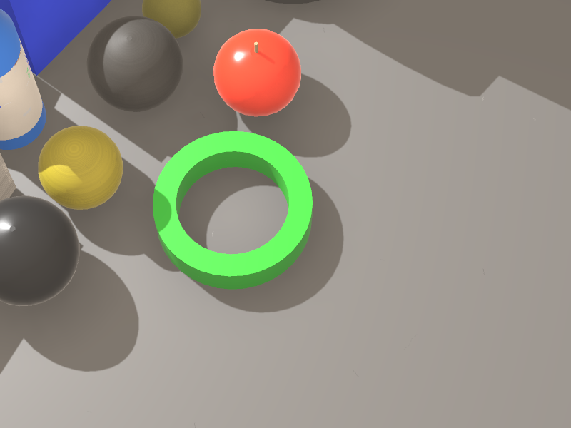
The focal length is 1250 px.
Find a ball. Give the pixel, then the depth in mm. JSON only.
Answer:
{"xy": [35, 250], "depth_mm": 777}

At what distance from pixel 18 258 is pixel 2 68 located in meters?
0.122

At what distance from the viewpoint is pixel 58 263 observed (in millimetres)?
787

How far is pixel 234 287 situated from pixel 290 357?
61 mm

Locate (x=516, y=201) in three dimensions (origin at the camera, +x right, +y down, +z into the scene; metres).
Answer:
(0.159, -0.009, 0.862)

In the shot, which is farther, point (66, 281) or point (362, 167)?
point (362, 167)

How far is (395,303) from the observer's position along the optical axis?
831mm

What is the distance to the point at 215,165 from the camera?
2.844 ft

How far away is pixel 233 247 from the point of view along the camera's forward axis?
848mm

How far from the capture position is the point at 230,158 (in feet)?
2.823

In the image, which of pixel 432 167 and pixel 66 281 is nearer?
pixel 66 281

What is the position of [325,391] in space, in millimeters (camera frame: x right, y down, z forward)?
(26, 115, 807)

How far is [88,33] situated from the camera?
36.19 inches

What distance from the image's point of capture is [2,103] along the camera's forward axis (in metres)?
0.823

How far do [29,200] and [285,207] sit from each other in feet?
0.576

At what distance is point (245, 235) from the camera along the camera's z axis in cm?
85.2

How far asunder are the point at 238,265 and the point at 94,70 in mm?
167

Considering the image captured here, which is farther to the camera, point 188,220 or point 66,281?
point 188,220
